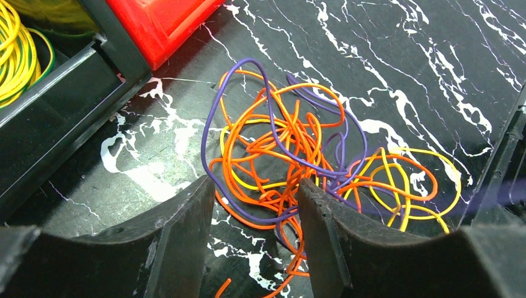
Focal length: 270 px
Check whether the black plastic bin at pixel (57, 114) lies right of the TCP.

No.

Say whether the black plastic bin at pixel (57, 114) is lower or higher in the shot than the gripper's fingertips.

The black plastic bin at pixel (57, 114) is higher in the shot.

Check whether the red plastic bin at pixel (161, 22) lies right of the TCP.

No.

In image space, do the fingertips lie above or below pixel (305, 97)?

The fingertips appear below pixel (305, 97) in the photo.

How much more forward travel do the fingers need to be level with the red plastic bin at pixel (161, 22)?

I'd say 2.0 inches.

